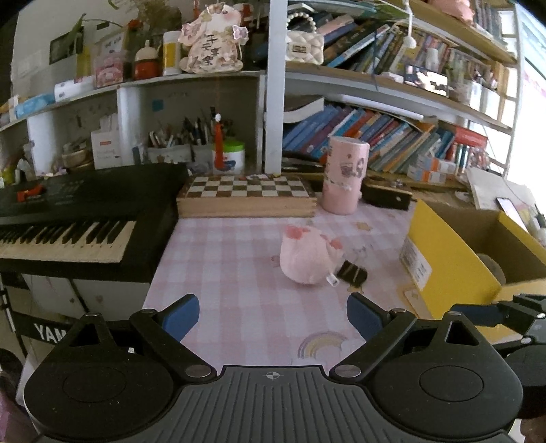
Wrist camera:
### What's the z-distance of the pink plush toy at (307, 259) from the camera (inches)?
Roughly 13 inches from the viewpoint.

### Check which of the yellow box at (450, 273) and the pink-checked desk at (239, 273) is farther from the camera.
The pink-checked desk, by depth.

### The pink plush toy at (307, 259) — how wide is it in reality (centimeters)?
Probably around 8 centimeters.

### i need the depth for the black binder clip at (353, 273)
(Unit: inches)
It's about 14 inches away.

